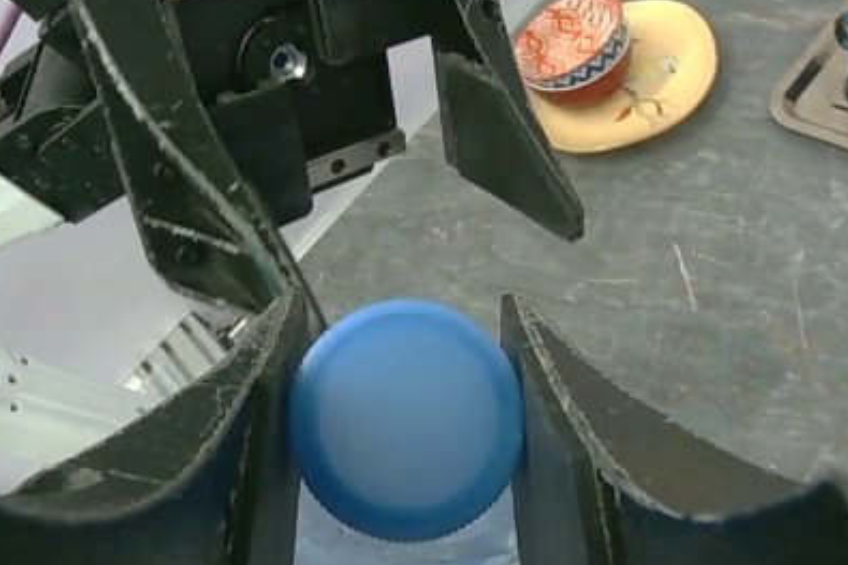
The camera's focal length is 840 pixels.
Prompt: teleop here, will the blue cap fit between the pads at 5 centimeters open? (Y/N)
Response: Y

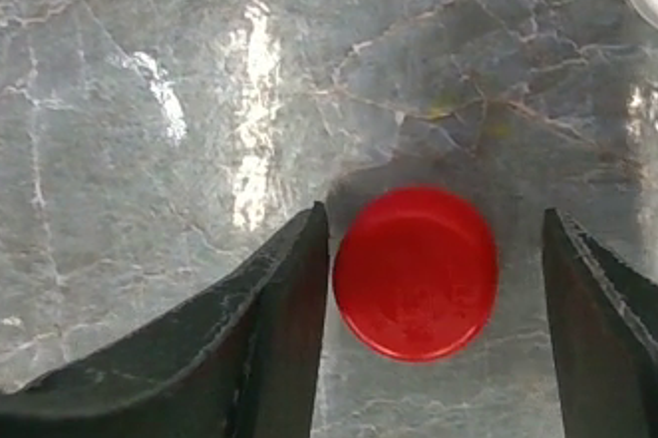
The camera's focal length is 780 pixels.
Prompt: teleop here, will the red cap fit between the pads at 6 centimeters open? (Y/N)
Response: Y

